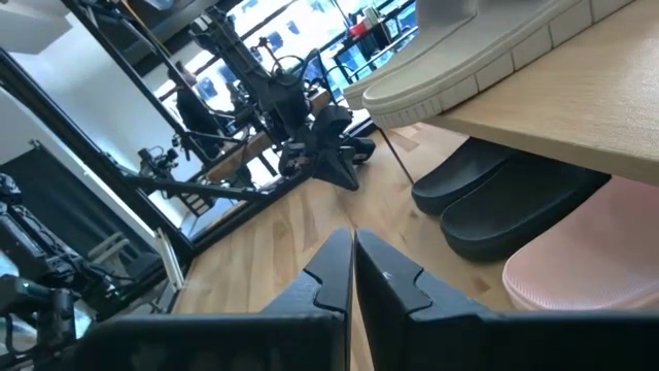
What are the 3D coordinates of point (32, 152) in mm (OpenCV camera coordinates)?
(-2672, -306, 3001)

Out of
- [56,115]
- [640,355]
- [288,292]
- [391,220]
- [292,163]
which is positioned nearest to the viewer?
[640,355]

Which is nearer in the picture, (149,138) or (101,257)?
(101,257)

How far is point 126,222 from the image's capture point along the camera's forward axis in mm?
2964

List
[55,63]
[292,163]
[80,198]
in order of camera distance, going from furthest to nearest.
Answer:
[55,63]
[80,198]
[292,163]

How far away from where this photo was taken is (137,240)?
2693mm

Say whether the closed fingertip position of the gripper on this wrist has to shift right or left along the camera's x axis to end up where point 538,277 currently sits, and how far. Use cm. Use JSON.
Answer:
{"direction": "right", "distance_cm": 13.6}

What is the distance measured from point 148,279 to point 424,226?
699mm

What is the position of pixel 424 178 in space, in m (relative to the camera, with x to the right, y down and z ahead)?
(0.120, -0.009, 0.417)

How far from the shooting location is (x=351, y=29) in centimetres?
422.6

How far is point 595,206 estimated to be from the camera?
0.28 metres

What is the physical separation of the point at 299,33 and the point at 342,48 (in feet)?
1.92

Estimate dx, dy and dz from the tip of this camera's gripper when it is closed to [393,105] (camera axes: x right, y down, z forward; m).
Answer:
(0.034, -0.073, 0.118)

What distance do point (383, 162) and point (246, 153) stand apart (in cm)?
129.5

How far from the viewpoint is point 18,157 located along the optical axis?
9.541 ft

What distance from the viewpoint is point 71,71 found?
3674 mm

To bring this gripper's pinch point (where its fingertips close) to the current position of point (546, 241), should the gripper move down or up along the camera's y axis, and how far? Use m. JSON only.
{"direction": "down", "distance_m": 0.025}

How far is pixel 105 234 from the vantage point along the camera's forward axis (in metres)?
2.81

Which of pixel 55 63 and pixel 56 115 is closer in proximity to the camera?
pixel 56 115

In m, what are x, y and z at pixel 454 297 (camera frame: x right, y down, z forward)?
(0.024, 0.021, 0.064)

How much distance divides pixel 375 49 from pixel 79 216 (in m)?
3.71

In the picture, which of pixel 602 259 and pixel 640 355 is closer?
pixel 640 355

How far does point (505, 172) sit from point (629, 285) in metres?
0.15

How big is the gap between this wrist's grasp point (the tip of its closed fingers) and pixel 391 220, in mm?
340

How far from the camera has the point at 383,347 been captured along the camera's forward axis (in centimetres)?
7.5

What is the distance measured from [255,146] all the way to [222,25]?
3.808 feet

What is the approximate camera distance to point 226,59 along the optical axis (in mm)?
651
